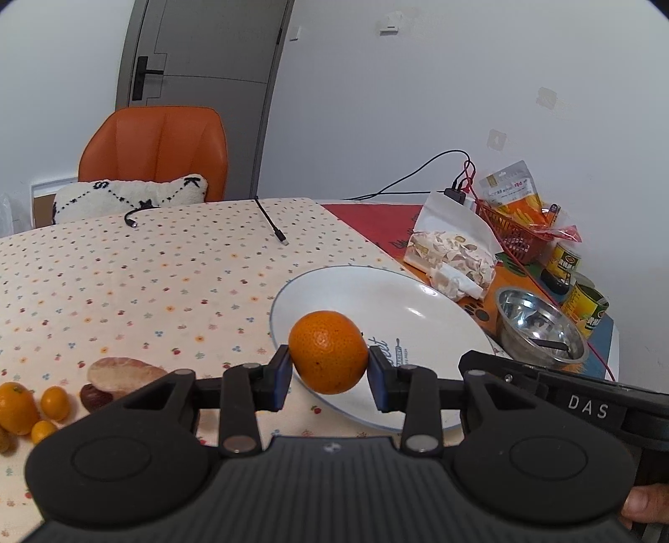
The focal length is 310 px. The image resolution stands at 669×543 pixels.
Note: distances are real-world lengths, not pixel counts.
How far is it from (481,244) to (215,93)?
1576 mm

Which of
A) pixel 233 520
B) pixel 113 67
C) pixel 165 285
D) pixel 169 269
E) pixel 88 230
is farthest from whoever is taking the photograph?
pixel 113 67

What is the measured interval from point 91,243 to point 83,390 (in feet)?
0.886

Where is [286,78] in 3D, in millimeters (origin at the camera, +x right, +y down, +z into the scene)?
(-252, -1089, 1424)

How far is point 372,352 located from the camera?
136 mm

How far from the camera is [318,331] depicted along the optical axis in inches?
5.26

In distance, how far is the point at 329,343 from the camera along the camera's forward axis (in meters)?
0.131

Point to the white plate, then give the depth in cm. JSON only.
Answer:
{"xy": [418, 305], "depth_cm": 32.9}

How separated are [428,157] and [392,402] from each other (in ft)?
3.167

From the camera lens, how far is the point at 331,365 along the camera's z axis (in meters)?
0.129

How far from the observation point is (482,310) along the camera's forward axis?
0.401 meters

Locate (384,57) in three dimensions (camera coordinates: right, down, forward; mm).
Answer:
(191, -827, 934)

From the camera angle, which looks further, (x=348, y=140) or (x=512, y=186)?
(x=348, y=140)

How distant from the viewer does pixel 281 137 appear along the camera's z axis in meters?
1.538

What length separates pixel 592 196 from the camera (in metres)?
0.540

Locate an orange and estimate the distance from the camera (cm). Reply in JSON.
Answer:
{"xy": [328, 352], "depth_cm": 12.9}

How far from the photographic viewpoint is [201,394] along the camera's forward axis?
91mm

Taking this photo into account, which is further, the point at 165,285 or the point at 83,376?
the point at 165,285

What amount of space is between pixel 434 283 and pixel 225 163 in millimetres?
644
